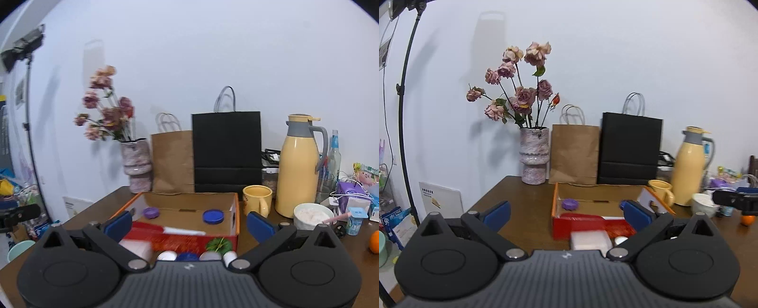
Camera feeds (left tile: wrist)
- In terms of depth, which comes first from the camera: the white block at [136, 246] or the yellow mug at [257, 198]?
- the white block
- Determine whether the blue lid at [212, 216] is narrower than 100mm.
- yes
